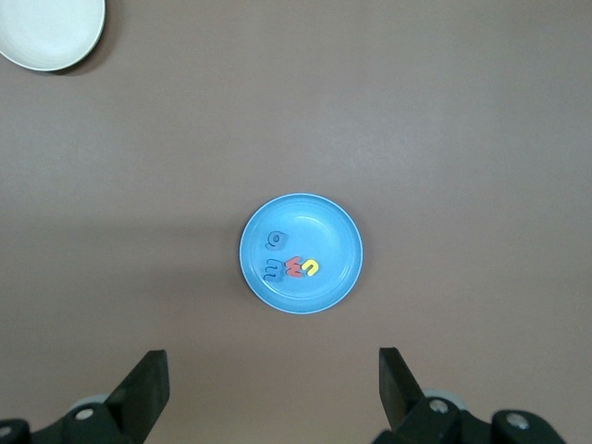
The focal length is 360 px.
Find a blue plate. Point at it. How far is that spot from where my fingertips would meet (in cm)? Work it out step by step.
Where the fingertips would meet: pixel (274, 353), depth ≈ 16.4 cm
Blue plate: pixel (301, 242), depth ≈ 58.8 cm
Forward = object depth - fingertip depth = 58.8 - 16.4 = 42.4 cm
Right of the fingertips ≈ 1.6 cm
Down from the fingertips ≈ -2.8 cm
Straight-line distance = sqrt(forward^2 + right^2 + down^2) = sqrt(42.4^2 + 1.6^2 + (-2.8)^2) = 42.5 cm
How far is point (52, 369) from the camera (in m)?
0.632
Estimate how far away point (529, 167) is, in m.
0.569
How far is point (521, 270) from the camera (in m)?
0.589
